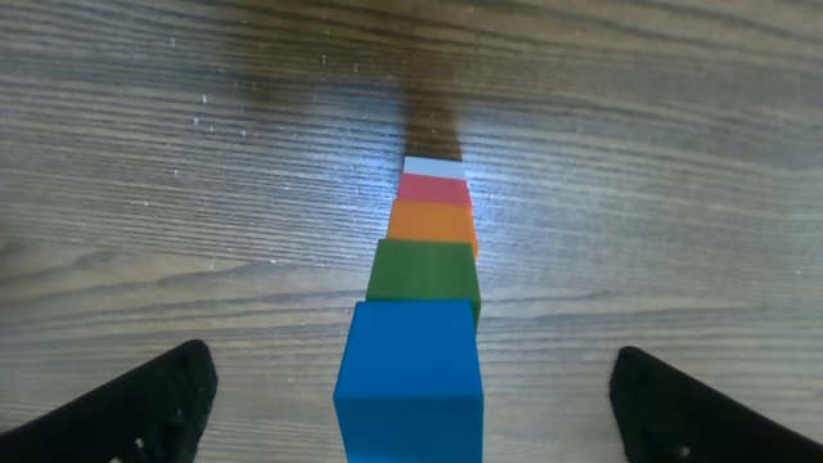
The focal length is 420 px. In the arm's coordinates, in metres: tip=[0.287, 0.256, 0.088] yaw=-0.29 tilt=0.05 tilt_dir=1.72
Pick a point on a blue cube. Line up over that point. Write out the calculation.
Blue cube: at (412, 374)
Going straight down, the gripper lands at: (410, 365)
Gap right in the image ≈ 0.001 m
Gap up in the image ≈ 0.012 m (as if seen from straight overhead; perspective puts the point's pixel below the landing spot)
Image right, in the arm's axes = (cos(yaw), sin(yaw)) = (cos(-0.29), sin(-0.29)) = (0.958, -0.286)
Image up, in the arm's axes = (-sin(yaw), cos(yaw)) = (0.286, 0.958)
Move = gap right × image right + gap up × image up = 0.001 × (0.958, -0.286) + 0.012 × (0.286, 0.958) = (0.004, 0.011) m
Target = tip + move = (0.287, 0.256) + (0.004, 0.011) = (0.291, 0.267) m
Length of the move = √(0.004² + 0.011²) = 0.012 m
Lined up before moving (within 0.02 m)? 0.012 < 0.02, so yes
